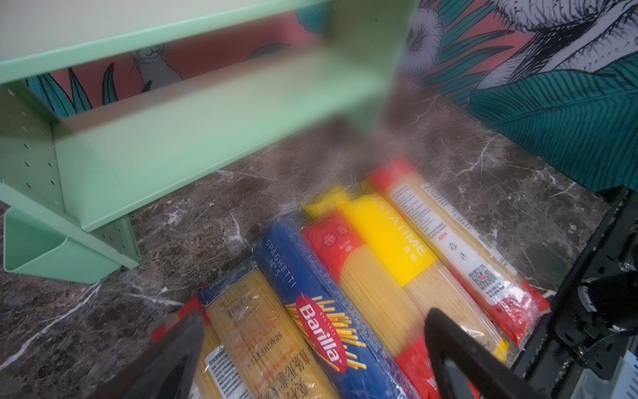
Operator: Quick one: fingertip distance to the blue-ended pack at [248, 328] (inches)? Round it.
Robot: 8 inches
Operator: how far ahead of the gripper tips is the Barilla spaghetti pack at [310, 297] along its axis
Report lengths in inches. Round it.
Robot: 5 inches
